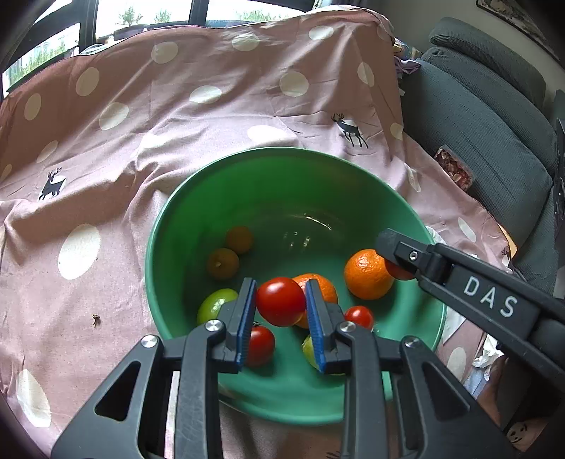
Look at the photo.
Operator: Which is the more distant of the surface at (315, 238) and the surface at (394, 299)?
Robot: The surface at (315, 238).
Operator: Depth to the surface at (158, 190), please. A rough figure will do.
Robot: Roughly 19cm.
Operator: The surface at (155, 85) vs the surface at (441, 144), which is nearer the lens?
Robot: The surface at (155, 85).
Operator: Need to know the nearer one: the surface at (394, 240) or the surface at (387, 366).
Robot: The surface at (387, 366).
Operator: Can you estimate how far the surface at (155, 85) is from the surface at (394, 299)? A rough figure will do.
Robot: Roughly 54cm.
